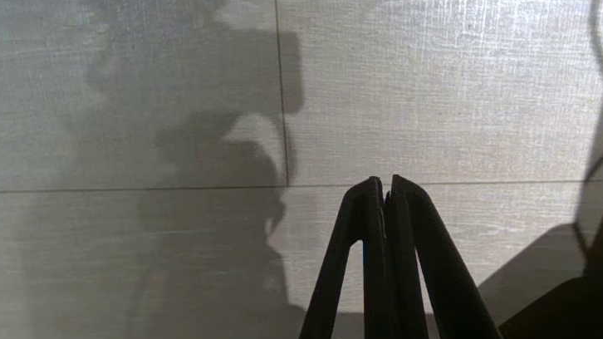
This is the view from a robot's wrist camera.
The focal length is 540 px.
Question: Please report the distance between the lens and point (574, 291).
Answer: 18.1 inches from the camera.

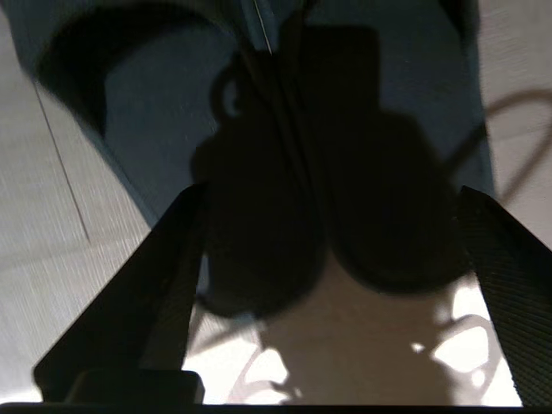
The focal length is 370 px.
Question: Please report the distance between the lens and point (146, 165).
Answer: 7.1 inches from the camera.

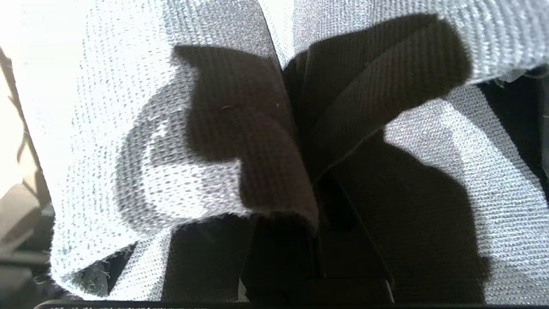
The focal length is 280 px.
Question: Please report the distance between the lens and point (42, 233).
Answer: 14.7 inches from the camera.

